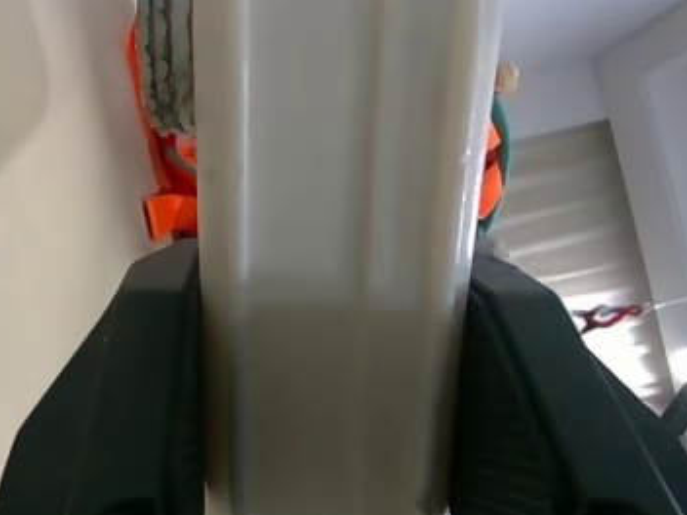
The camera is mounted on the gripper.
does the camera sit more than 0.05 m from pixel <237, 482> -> yes
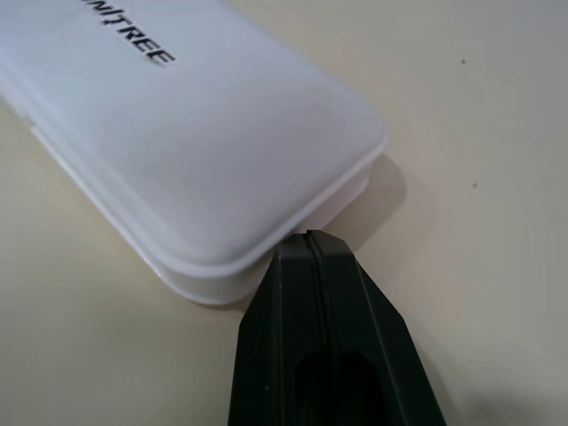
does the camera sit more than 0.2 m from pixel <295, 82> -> no
